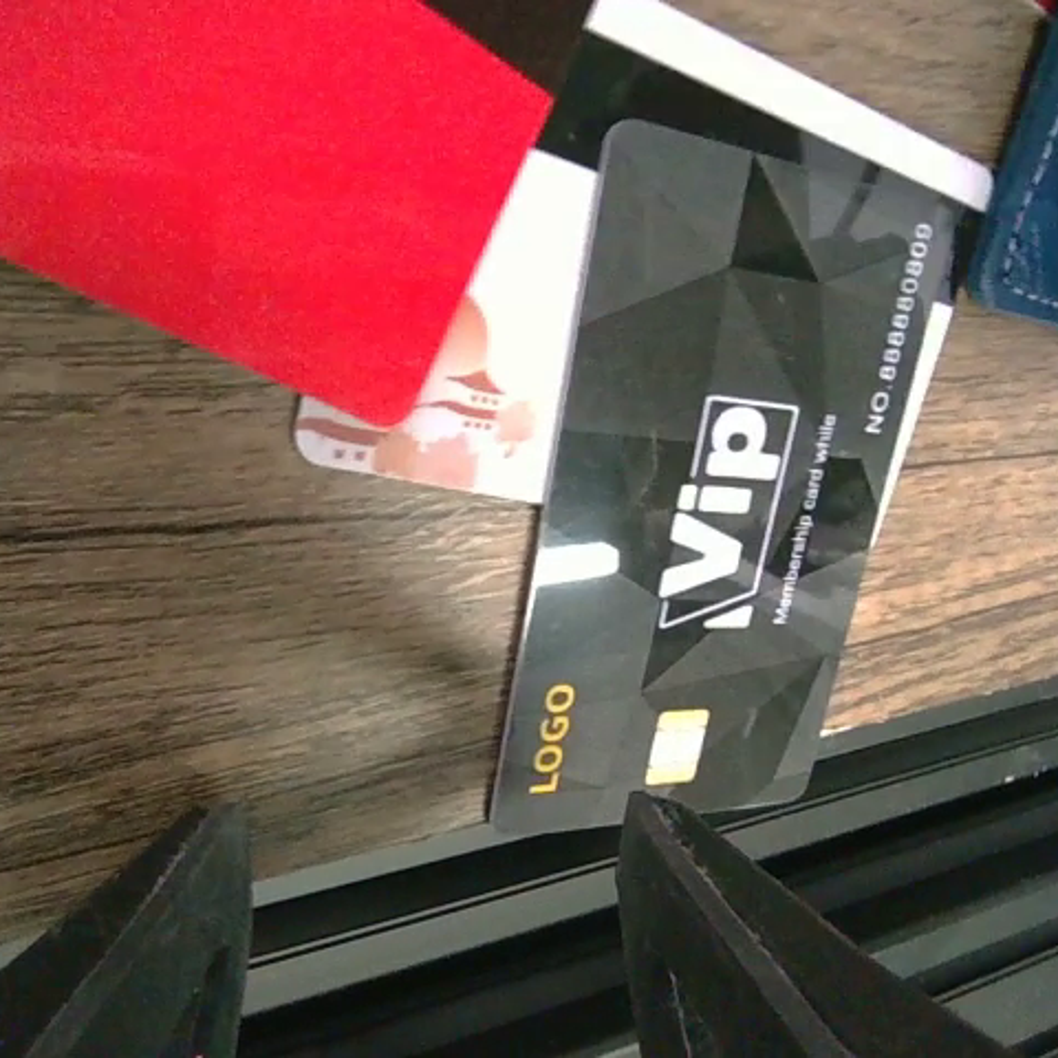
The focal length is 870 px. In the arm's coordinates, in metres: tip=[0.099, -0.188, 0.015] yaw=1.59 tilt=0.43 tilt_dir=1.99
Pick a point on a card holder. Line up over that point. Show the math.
Card holder: pixel (1021, 276)
Going straight down, the gripper lands at: (401, 802)
Gap right in the picture ≈ 0.086 m
Gap up in the picture ≈ 0.061 m
Picture right, in the arm's axes = (cos(yaw), sin(yaw)) = (cos(1.59), sin(1.59)) = (-0.019, 1.000)
Picture up, in the arm's axes = (-sin(yaw), cos(yaw)) = (-1.000, -0.019)
Move = gap right * picture right + gap up * picture up = 0.086 * (-0.019, 1.000) + 0.061 * (-1.000, -0.019) = (-0.063, 0.085) m
Target = tip + move = (0.099, -0.188) + (-0.063, 0.085) = (0.036, -0.103) m
Length of the move = sqrt((-0.063)^2 + 0.085^2) = 0.106 m
Lined up to begin with (within 0.02 m)? 0.106 >= 0.02, so no
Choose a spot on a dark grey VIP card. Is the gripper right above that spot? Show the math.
Dark grey VIP card: pixel (765, 287)
Going straight down, the gripper lands at: (401, 802)
Gap right in the picture ≈ 0.046 m
Gap up in the picture ≈ 0.059 m
Picture right, in the arm's axes = (cos(yaw), sin(yaw)) = (cos(1.59), sin(1.59)) = (-0.019, 1.000)
Picture up, in the arm's axes = (-sin(yaw), cos(yaw)) = (-1.000, -0.019)
Move = gap right * picture right + gap up * picture up = 0.046 * (-0.019, 1.000) + 0.059 * (-1.000, -0.019) = (-0.060, 0.045) m
Target = tip + move = (0.099, -0.188) + (-0.060, 0.045) = (0.039, -0.143) m
Length of the move = sqrt((-0.060)^2 + 0.045^2) = 0.075 m
Lined up (within 0.02 m)? 0.075 >= 0.02, so no
